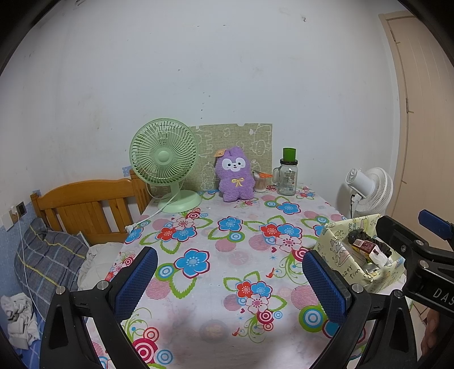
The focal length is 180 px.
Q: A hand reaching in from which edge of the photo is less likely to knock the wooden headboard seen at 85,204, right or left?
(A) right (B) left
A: (A) right
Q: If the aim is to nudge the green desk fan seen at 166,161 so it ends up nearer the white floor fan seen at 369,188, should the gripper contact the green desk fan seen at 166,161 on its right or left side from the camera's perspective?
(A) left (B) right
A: (A) left
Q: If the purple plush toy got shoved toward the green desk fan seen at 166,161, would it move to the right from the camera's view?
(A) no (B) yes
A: (A) no
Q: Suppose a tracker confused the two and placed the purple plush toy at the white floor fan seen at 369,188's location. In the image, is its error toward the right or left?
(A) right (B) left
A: (A) right
